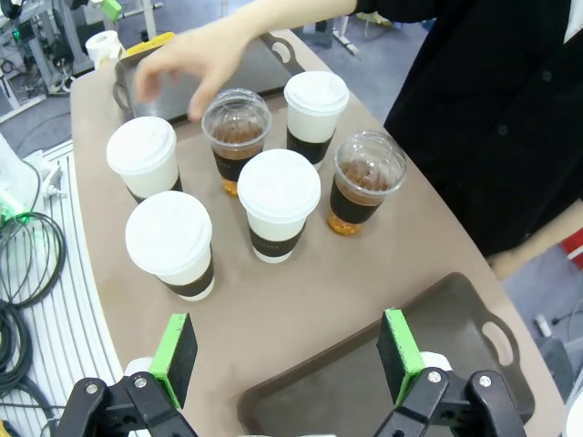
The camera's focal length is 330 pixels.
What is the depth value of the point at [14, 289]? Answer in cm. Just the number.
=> 53.1
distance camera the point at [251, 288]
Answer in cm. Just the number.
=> 45.7
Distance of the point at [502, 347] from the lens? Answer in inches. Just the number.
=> 17.1
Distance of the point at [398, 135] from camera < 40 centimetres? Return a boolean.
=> false
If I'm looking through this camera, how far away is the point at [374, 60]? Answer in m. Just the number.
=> 2.299
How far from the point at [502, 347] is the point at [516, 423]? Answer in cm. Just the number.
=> 48.6
